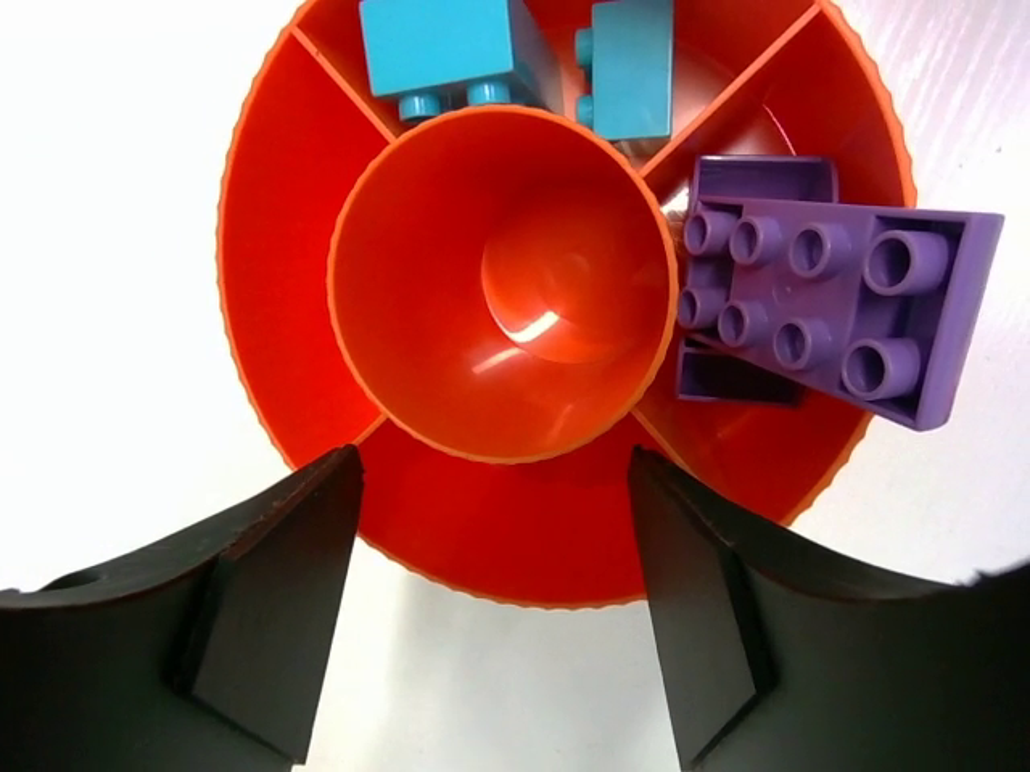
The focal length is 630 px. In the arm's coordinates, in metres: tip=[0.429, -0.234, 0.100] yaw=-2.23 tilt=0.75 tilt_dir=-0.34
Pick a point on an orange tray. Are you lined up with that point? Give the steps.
Orange tray: pixel (290, 402)
Spot straight below the gripper: (567, 399)
Offset right in the image ≈ -0.052 m
Offset up in the image ≈ 0.013 m
Image right, in the arm's axes = (cos(yaw), sin(yaw)) = (cos(-2.23), sin(-2.23)) = (-0.612, -0.790)
Image up, in the arm's axes = (-sin(yaw), cos(yaw)) = (0.790, -0.612)
Move = offset right × image right + offset up × image up = -0.052 × (-0.612, -0.790) + 0.013 × (0.790, -0.612) = (0.042, 0.033) m
Target = tip + move = (0.429, -0.234) + (0.042, 0.033) = (0.471, -0.201) m
Length of the move = √(0.042² + 0.033²) = 0.053 m
Lined up (within 0.02 m)? 0.053 ≥ 0.02, so no
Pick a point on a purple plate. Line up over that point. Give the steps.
Purple plate: pixel (837, 306)
Spot straight below the gripper: (567, 399)
Offset right in the image ≈ 0.068 m
Offset up in the image ≈ 0.038 m
Image right, in the arm's axes = (cos(yaw), sin(yaw)) = (cos(-2.23), sin(-2.23)) = (-0.612, -0.790)
Image up, in the arm's axes = (-sin(yaw), cos(yaw)) = (0.790, -0.612)
Move = offset right × image right + offset up × image up = 0.068 × (-0.612, -0.790) + 0.038 × (0.790, -0.612) = (-0.012, -0.077) m
Target = tip + move = (0.429, -0.234) + (-0.012, -0.077) = (0.417, -0.311) m
Length of the move = √((-0.012)² + (-0.077)²) = 0.078 m
Lined up to begin with (within 0.02 m)? 0.078 ≥ 0.02, so no
